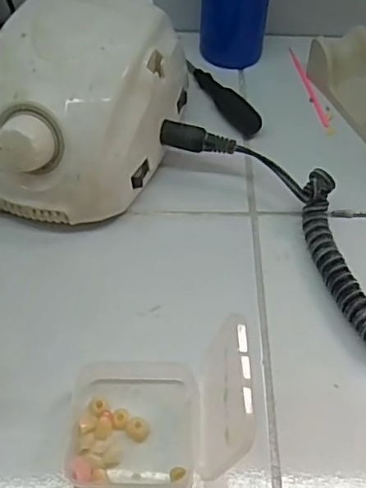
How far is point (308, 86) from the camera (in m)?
0.435
